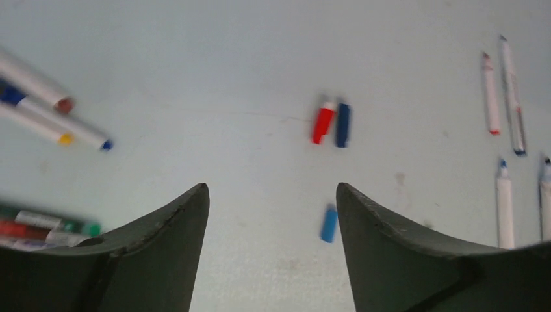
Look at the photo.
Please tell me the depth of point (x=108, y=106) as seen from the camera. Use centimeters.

Its depth is about 23.6 cm.

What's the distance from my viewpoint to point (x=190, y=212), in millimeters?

It's about 116 mm away.

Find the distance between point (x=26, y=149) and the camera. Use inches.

Around 8.9 in.

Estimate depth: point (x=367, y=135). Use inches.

Roughly 11.1 in from the viewpoint.

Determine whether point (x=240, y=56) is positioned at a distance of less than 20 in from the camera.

yes

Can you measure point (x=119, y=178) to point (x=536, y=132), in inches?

About 17.6 in apart.

